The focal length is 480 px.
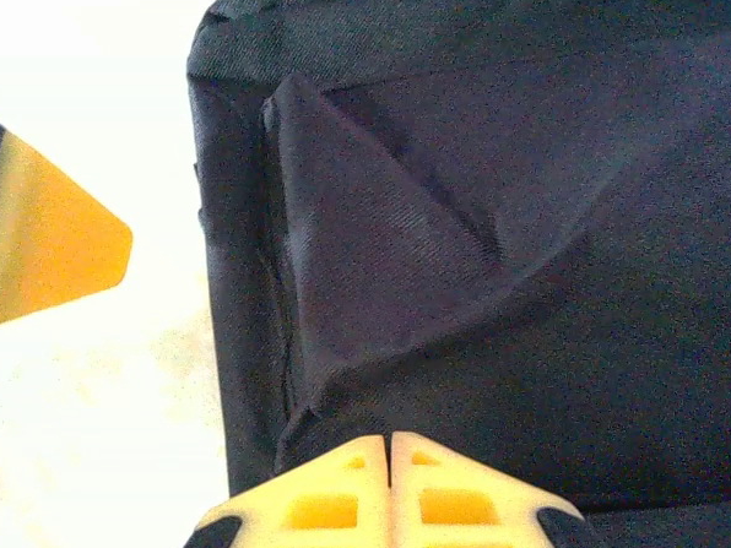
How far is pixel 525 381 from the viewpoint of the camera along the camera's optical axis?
0.159 meters

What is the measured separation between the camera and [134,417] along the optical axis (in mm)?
229

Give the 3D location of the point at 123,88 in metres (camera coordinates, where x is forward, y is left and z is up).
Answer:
(0.276, 0.139, 0.107)

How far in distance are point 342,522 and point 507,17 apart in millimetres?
186

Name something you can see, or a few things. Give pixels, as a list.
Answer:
- black fabric (375, 234)

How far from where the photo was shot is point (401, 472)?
0.243 feet

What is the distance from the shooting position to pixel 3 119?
280 mm

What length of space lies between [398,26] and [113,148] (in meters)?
0.175

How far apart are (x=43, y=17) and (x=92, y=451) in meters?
0.260

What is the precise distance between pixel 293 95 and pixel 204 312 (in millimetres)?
115

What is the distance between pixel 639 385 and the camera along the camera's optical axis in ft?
0.508

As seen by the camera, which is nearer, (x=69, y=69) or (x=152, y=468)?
(x=152, y=468)

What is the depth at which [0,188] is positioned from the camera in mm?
78

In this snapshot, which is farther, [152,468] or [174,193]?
[174,193]

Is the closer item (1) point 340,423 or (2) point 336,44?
(1) point 340,423

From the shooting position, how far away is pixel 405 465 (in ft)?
0.253

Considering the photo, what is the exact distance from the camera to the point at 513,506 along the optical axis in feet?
0.208

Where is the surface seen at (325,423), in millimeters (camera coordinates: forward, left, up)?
(159, 13, -50)
